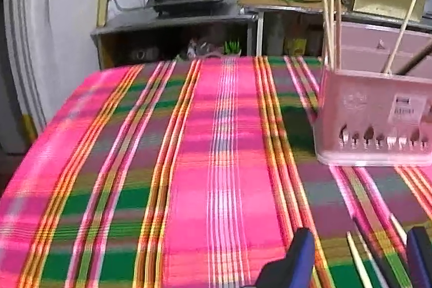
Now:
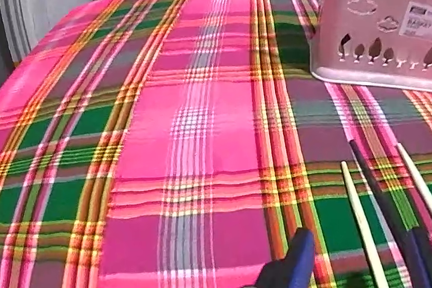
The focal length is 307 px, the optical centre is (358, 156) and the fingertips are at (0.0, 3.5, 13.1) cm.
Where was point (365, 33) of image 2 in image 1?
[359, 122]
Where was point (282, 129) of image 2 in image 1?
[298, 208]
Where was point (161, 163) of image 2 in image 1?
[202, 239]
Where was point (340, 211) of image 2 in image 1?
[348, 272]
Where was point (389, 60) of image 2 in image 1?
[381, 142]
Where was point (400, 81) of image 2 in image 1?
[391, 158]
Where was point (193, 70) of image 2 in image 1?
[216, 154]
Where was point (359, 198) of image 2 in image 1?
[362, 261]
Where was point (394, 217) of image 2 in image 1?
[390, 275]
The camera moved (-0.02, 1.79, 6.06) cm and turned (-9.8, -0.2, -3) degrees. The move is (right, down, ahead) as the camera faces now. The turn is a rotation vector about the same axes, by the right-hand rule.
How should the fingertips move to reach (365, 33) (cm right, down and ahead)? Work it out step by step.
Same point in image 1: (359, 122)
Lens distortion: too large to triangulate
Depth ≈ 25.4 cm
Right of the camera ≈ 0.6 cm
Down from the camera ≈ -10.8 cm
From the fingertips = (right, down, depth) − fingertips = (0.6, -10.8, 25.4) − (0.0, 3.5, 13.1) = (0.6, -14.3, 12.3) cm
Between the fingers? no
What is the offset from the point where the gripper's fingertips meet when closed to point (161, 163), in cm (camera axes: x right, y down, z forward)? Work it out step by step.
Same point in image 1: (202, 239)
Lens distortion: too large to triangulate
Depth ≈ 17.5 cm
Right of the camera ≈ -13.2 cm
Down from the camera ≈ 0.5 cm
From the fingertips = (right, down, depth) − fingertips = (-13.2, 0.5, 17.5) − (0.0, 3.5, 13.1) = (-13.2, -3.0, 4.4) cm
Between the fingers? no
